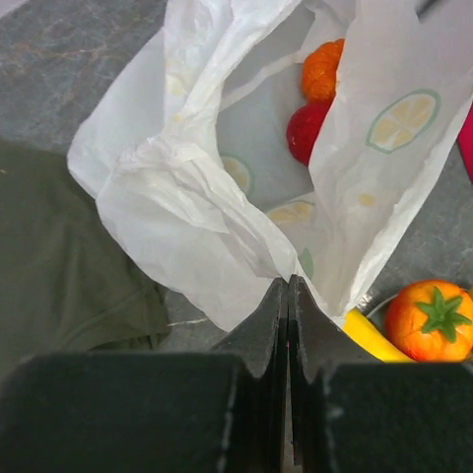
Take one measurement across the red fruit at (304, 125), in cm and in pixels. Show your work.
Actual size: about 5.4 cm
Opposite edges: (293, 156), (314, 102)
Size in the image = sqrt((314 - 293)^2 + (156 - 102)^2) = 58 px
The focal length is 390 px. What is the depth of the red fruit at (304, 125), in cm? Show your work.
Depth = focal length * actual size / size in the image = 390 * 5.4 / 58 = 36.3 cm
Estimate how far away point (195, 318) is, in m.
0.36
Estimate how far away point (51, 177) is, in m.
0.36
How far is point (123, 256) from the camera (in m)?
0.34
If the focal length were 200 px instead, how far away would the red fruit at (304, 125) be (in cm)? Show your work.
Depth = focal length * actual size / size in the image = 200 * 5.4 / 58 = 18.6 cm
